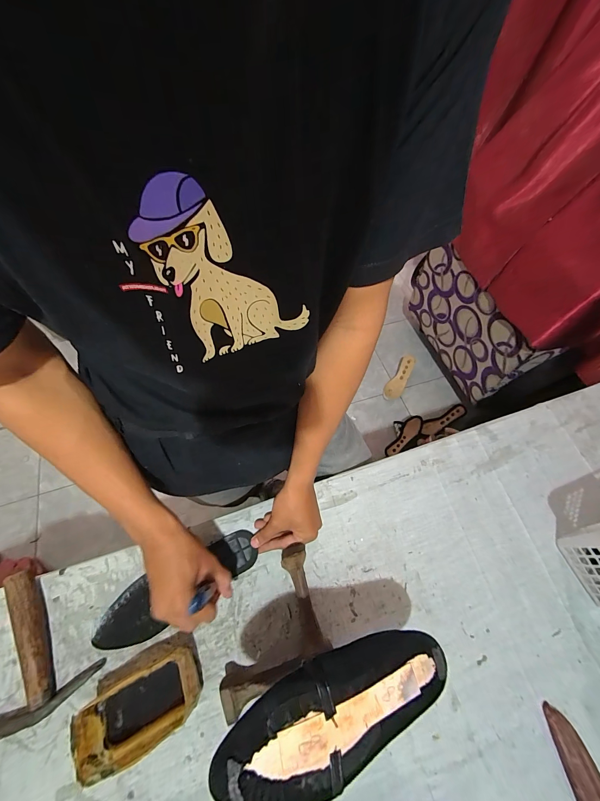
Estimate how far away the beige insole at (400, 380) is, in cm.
148.5
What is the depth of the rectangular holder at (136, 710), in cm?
37.7
